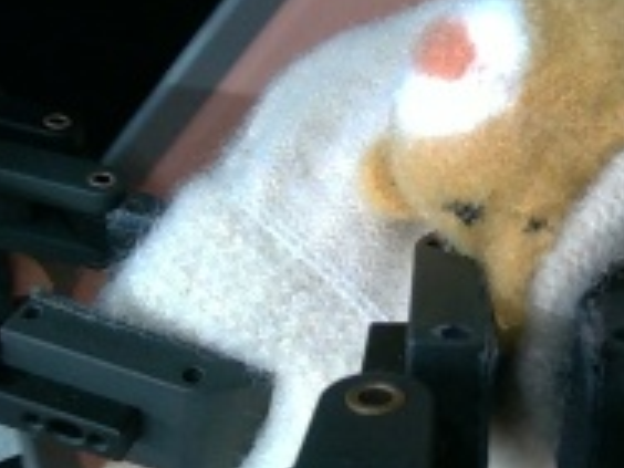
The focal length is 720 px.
[request] quick q: pixel x=542, y=396 farther from cam than pixel x=320, y=104? (Y/N)
[reply] N
[request] Find the depth of pixel x=459, y=117.
[reply] 85 millimetres
[request] How much distance separates the camera from pixel x=174, y=350?
[reply] 120 millimetres
[request] So how far away from us is pixel x=14, y=346 in this picture?
[reply] 118 millimetres
